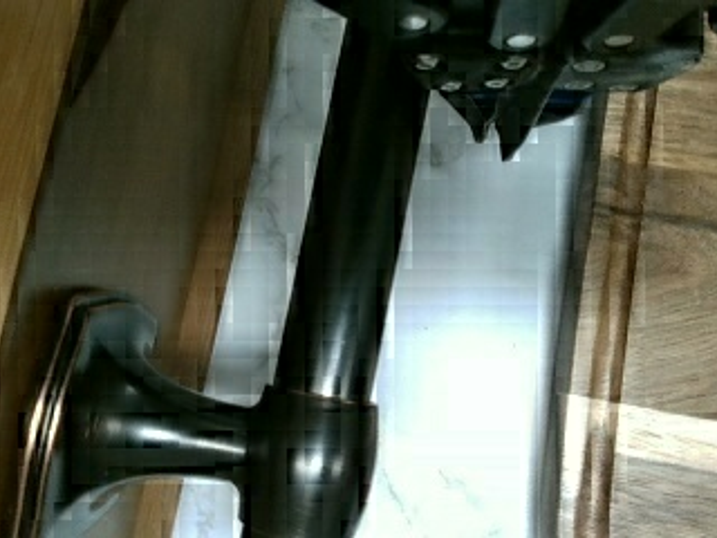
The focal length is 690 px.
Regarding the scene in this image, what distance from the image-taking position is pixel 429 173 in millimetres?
229

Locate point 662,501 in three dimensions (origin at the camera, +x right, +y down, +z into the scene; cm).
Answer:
(8.5, 6.5, 19.4)

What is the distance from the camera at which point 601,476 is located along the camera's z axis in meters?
0.196

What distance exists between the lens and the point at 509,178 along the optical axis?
22.8 cm

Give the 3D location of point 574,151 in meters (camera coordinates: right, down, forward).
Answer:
(0.071, -0.039, 0.227)

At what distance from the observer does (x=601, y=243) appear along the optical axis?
20.6cm

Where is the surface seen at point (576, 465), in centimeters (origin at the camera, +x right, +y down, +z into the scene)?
(6.2, 5.6, 19.7)

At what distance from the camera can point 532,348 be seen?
0.218m

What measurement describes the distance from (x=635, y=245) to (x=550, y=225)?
0.028 m

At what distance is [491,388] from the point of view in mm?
218

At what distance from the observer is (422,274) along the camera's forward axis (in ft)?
0.737

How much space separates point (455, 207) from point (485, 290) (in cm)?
2.9

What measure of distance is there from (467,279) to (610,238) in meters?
0.045

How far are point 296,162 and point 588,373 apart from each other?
0.114 metres

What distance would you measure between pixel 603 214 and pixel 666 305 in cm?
3.2

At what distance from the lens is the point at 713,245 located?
20.4cm

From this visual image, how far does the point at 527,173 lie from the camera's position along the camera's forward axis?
22.8 centimetres
